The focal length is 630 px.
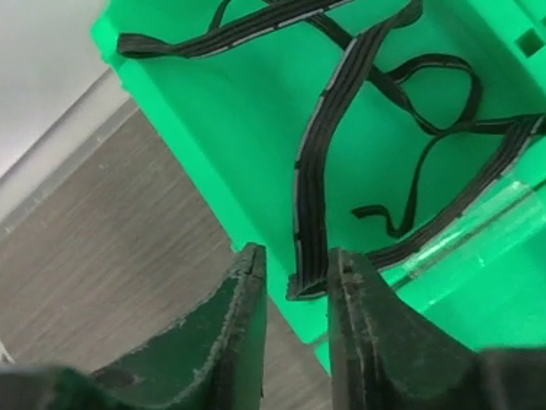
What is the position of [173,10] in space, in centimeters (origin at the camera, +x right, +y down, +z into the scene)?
(-4.3, -8.5, 27.5)

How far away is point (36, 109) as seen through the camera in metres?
0.335

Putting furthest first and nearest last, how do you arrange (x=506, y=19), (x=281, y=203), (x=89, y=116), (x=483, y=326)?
(x=89, y=116)
(x=483, y=326)
(x=281, y=203)
(x=506, y=19)

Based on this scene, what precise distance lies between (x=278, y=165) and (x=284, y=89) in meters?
0.048

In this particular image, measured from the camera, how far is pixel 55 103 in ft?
1.112

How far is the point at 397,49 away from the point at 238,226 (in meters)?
0.112

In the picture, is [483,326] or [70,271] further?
[70,271]

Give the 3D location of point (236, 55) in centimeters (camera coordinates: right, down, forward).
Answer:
(-1.7, -7.1, 29.6)

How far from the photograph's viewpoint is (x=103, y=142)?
332 millimetres

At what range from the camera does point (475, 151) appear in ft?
0.849

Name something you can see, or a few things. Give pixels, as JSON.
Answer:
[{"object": "flat black cable", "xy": [326, 122]}]

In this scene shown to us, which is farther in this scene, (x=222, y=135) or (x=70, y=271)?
(x=70, y=271)

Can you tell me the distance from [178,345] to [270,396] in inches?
9.09

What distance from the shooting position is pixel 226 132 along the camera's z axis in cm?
24.8

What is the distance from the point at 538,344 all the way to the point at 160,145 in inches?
7.84

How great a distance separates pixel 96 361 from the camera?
34.4 cm

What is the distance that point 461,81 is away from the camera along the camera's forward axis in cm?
26.0

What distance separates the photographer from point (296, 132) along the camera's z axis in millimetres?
288
